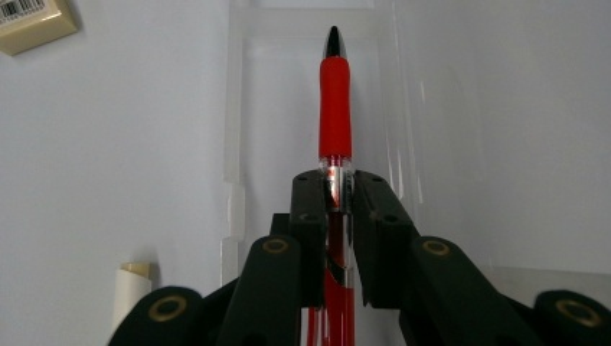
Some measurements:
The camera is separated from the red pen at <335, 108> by 4 in.
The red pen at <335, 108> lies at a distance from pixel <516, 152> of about 4 in.
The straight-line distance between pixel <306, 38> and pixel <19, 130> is 5 in.
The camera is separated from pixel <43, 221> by 5 in.
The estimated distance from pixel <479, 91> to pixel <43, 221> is 8 in.
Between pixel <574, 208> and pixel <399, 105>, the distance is 4 in.
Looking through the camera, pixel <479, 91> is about 6 in away.
